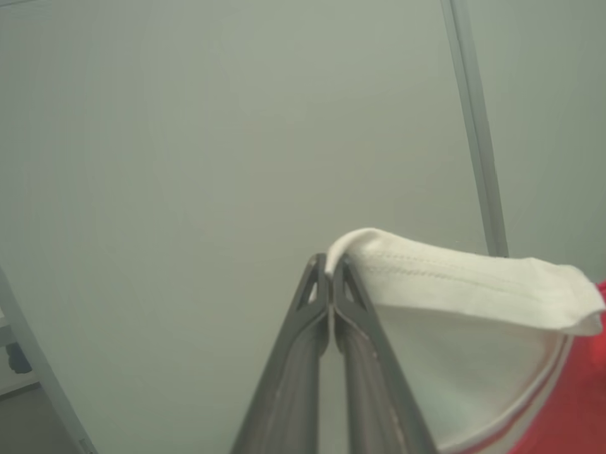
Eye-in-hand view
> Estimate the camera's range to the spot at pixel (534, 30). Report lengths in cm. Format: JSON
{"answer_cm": 49.7}
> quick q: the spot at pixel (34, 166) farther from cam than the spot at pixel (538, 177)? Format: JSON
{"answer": false}
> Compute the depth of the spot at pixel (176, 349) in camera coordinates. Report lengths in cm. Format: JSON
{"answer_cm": 47.9}
